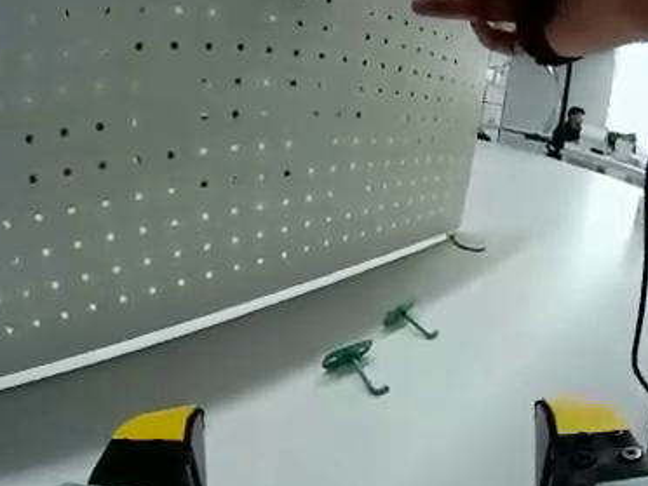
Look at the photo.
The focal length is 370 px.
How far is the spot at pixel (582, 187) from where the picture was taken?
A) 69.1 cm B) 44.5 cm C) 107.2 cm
C
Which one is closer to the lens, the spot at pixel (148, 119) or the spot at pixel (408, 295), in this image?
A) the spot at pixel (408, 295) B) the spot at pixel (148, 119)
B
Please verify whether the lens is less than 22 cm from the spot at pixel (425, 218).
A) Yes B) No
B
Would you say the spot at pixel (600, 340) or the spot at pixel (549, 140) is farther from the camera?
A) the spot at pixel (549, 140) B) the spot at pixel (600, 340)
A
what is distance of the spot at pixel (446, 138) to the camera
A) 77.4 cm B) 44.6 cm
B
